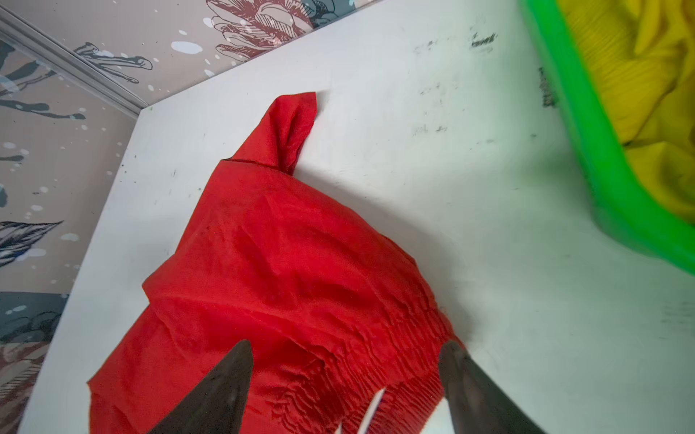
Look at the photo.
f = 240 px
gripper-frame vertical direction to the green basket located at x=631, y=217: up
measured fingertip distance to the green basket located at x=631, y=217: 0.175 meters
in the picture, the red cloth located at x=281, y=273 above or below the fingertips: above
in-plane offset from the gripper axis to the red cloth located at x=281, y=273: left 0.063 meters, down 0.074 meters
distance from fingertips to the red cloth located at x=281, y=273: 0.165 meters
